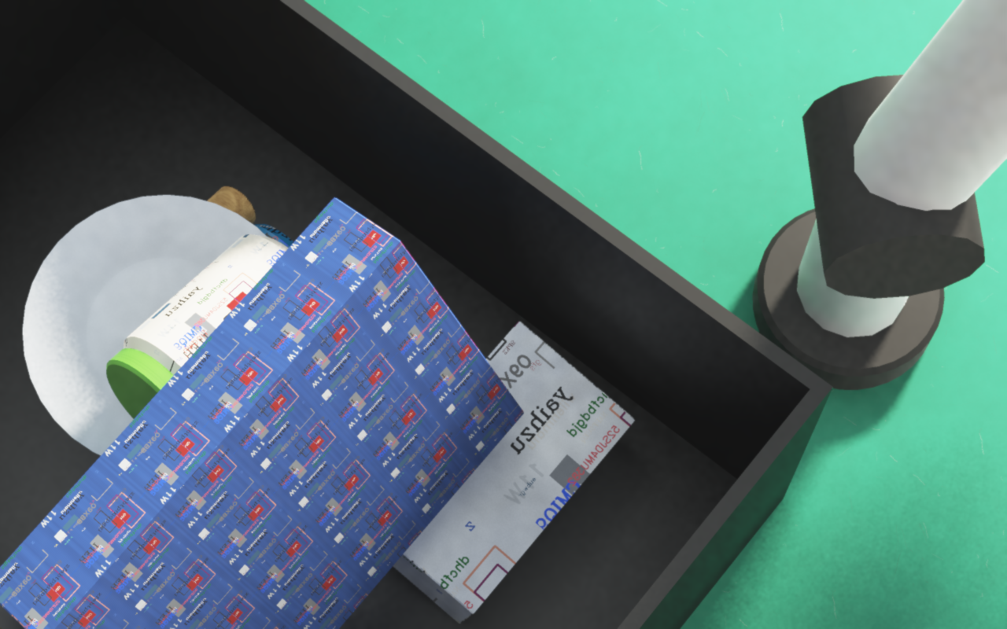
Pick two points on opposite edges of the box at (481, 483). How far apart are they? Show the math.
Physical span ≈ 17.3 cm
Edge pixels: (404, 576), (577, 369)
Span in the image = √((577 - 404)² + (576 - 369)²) = 270 px
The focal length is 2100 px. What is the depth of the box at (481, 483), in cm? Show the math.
Depth = focal length × physical span / span in the image = 2100 × 17.3 / 270 = 134.6 cm
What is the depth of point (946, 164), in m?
1.170
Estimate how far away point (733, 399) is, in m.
1.291
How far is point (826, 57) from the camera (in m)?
1.526
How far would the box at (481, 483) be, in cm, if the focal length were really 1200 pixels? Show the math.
Depth = focal length × physical span / span in the image = 1200 × 17.3 / 270 = 76.9 cm
